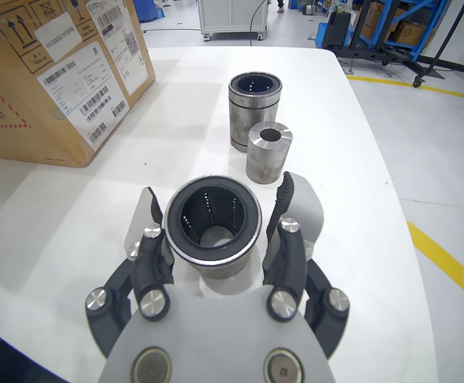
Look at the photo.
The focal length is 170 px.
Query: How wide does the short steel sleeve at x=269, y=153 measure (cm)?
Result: Approximately 3.5 centimeters
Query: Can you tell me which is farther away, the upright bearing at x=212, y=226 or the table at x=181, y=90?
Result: The table
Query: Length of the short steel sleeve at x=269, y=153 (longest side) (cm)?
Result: Approximately 6.1 centimeters
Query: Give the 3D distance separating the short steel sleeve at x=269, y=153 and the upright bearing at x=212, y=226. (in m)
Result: Approximately 0.077 meters
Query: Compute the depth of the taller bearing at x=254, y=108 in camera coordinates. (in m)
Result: Approximately 0.159 meters
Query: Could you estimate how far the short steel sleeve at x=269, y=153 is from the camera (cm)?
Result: Approximately 14.4 centimeters
